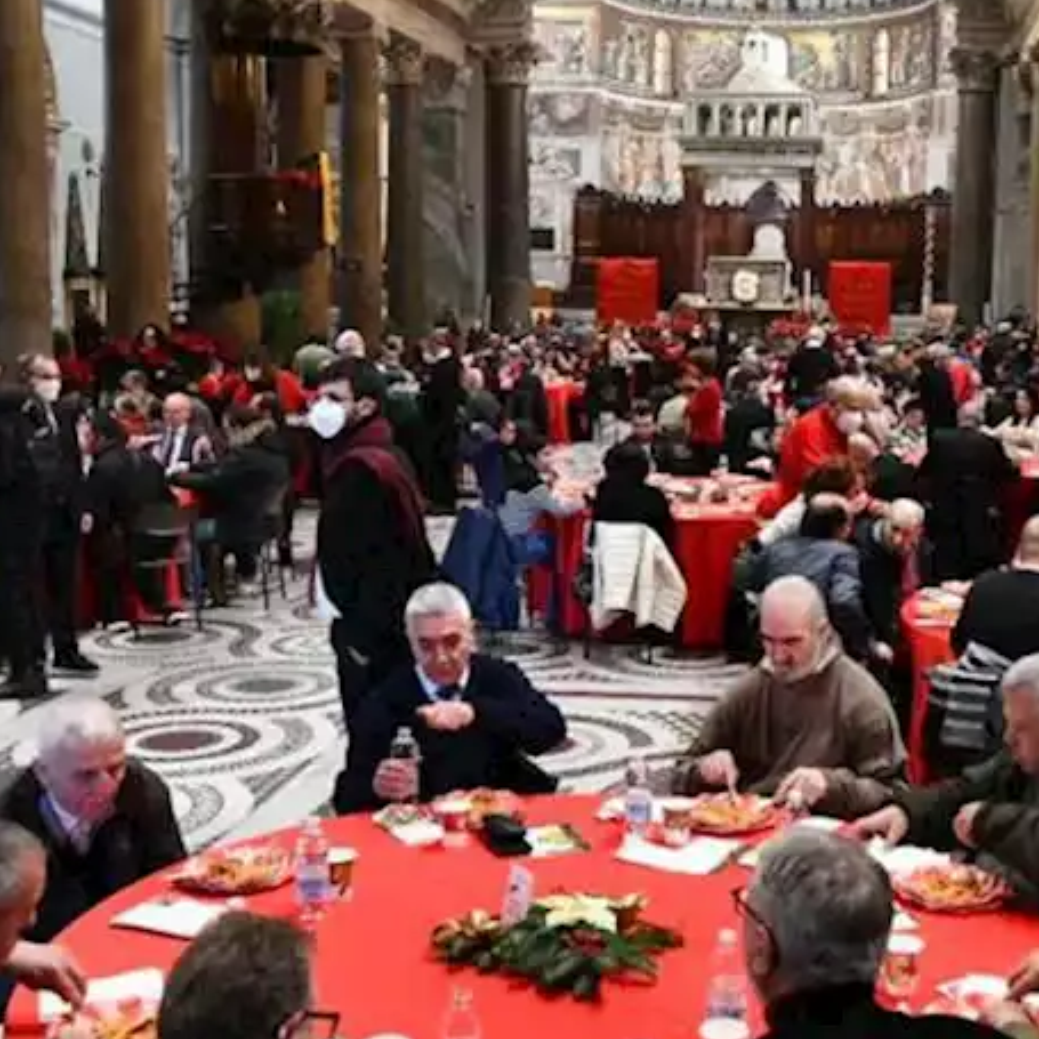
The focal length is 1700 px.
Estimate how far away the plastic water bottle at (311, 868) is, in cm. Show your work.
Endpoints: (307, 821), (317, 926)
Physical span ≈ 21.0 cm
Span in the image = √((317 − 307)² + (926 − 821)²) = 105 px
Depth = focal length × physical span / span in the image = 1700 × 21.0 / 105 = 340.0 cm
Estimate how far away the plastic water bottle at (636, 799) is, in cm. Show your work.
Endpoints: (635, 759), (641, 839)
Physical span ≈ 18.5 cm
Span in the image = √((641 − 635)² + (839 − 759)²) = 80 px
Depth = focal length × physical span / span in the image = 1700 × 18.5 / 80 = 393.1 cm
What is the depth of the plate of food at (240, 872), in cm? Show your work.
Endpoints: (173, 880), (292, 862)
Physical span ≈ 24.4 cm
Span in the image = √((292 − 173)² + (880 − 862)²) = 120 px
Depth = focal length × physical span / span in the image = 1700 × 24.4 / 120 = 345.7 cm
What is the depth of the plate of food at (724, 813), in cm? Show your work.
Endpoints: (683, 814), (778, 819)
Physical span ≈ 21.6 cm
Span in the image = √((778 − 683)² + (819 − 814)²) = 95 px
Depth = focal length × physical span / span in the image = 1700 × 21.6 / 95 = 386.5 cm
